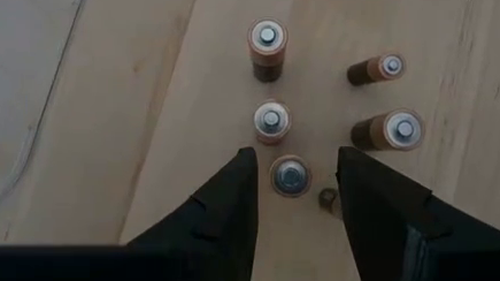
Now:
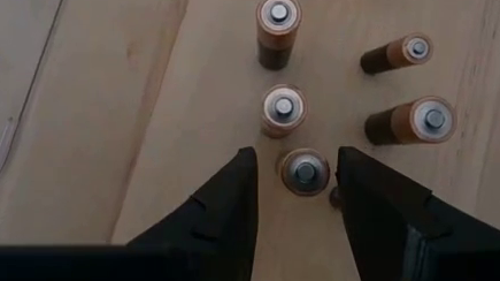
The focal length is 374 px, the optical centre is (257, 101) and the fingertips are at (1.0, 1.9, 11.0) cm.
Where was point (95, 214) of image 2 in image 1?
[106, 215]
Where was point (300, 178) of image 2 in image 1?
[286, 182]
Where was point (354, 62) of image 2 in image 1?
[342, 74]
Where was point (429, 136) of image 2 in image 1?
[399, 144]
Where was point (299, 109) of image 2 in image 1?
[285, 122]
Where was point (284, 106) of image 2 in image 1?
[271, 118]
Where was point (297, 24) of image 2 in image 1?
[284, 45]
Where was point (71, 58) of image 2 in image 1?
[84, 72]
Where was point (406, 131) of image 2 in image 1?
[381, 139]
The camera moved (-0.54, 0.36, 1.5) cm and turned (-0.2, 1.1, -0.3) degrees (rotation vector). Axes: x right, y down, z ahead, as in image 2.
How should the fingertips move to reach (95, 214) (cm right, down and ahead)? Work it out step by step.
Same point in image 1: (106, 215)
Lens distortion: small
With the camera's turn undone = (106, 215) rotated by (0.2, -1.1, 0.3) degrees = (97, 214)
Disparity in x = 97 - 95 = 2 px, too small to triangulate
Estimated depth ~ 15.3 cm
Right of the camera = (x - centre x) * depth / focal length = (95 - 257) * 15.3 / 374 = -6.6 cm
Down from the camera = (y - centre y) * depth / focal length = (214 - 101) * 15.3 / 374 = 4.6 cm
From the fingertips = (right, down, depth) - fingertips = (-6.6, 4.6, 15.3) - (1.0, 1.9, 11.0) = (-7.6, 2.7, 4.3) cm
Between the fingers? no
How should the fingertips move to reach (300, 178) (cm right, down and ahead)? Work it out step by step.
Same point in image 1: (286, 182)
Lens distortion: small
With the camera's turn undone = (286, 182) rotated by (0.2, -1.1, 0.3) degrees = (278, 181)
Disparity in x = 278 - 300 = -22 px
Pixels from centre = 278 - 257 = 21 px
Depth = (focal length * move right - pixels from centre * move ahead) / disparity = (374 * (-0.54) - 21 * 1.5) / (-22) = (-201.96 - 31.5) / (-22) = -233.46 / (-22) = 10.6 cm
Right of the camera = (x - centre x) * depth / focal length = (300 - 257) * 10.6 / 374 = 1.2 cm
Down from the camera = (y - centre y) * depth / focal length = (178 - 101) * 10.6 / 374 = 2.2 cm
From the fingertips = (right, down, depth) - fingertips = (1.2, 2.2, 10.6) - (1.0, 1.9, 11.0) = (0.2, 0.3, -0.4) cm
Between the fingers? yes
